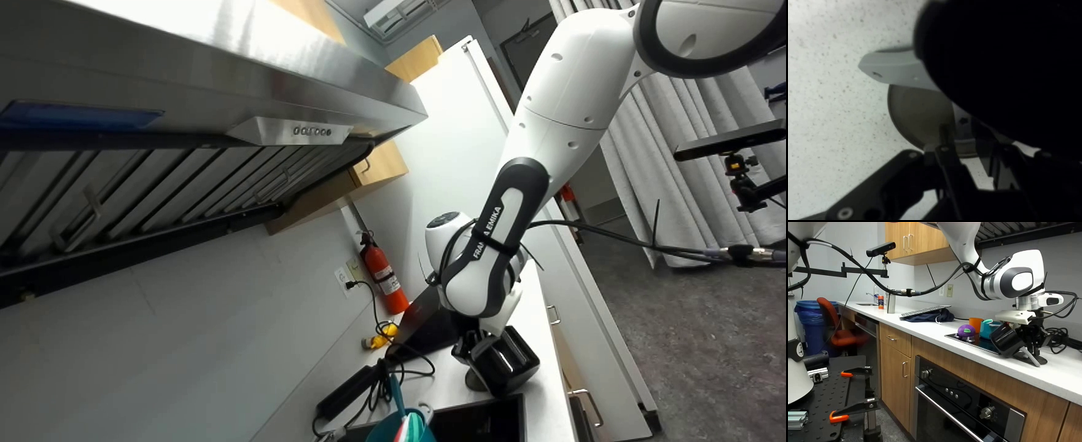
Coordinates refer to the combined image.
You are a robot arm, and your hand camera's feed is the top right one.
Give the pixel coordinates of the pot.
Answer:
[1014, 61]

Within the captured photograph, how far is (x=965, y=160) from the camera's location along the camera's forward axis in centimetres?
21.5

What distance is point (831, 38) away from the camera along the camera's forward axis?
14.5 cm

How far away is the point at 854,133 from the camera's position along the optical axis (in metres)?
0.20

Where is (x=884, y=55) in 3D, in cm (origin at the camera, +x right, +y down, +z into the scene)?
(-3.2, -3.4, 13.8)

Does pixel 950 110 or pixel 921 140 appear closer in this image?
pixel 950 110

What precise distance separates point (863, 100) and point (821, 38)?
0.175 ft

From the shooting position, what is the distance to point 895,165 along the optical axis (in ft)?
0.36

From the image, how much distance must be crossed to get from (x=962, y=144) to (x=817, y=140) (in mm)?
134

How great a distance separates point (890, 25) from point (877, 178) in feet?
0.31

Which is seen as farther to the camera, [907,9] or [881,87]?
[881,87]

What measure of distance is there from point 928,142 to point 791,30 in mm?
128

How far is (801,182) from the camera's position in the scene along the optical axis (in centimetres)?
24.6

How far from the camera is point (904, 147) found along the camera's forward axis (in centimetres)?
20.7

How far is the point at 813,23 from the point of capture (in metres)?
0.14

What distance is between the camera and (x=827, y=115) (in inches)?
7.29

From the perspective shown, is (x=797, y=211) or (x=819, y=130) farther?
(x=797, y=211)

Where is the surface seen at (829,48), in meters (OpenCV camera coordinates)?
(-0.072, -0.042, 0.149)
